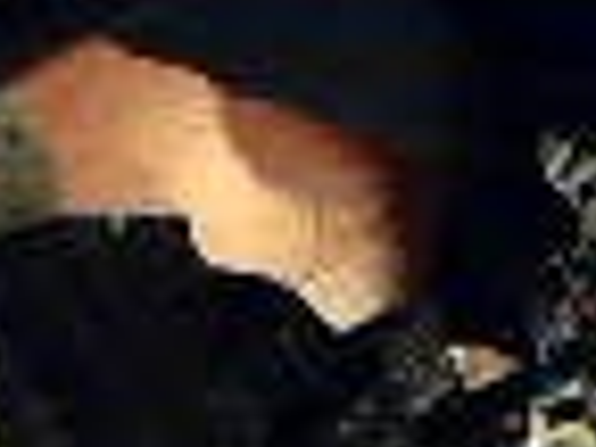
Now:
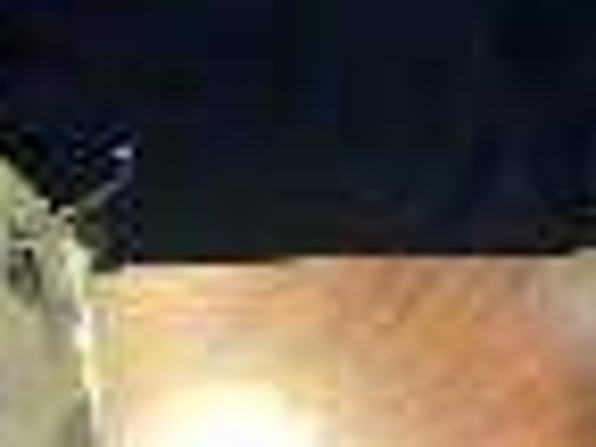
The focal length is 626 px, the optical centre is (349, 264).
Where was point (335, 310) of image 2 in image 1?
[104, 99]
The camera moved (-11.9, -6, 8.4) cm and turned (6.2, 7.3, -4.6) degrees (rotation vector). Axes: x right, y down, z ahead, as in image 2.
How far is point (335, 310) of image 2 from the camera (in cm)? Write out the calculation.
Match in image 1: (104, 99)
Lens distortion: too large to triangulate
Estimated depth: about 14.2 cm
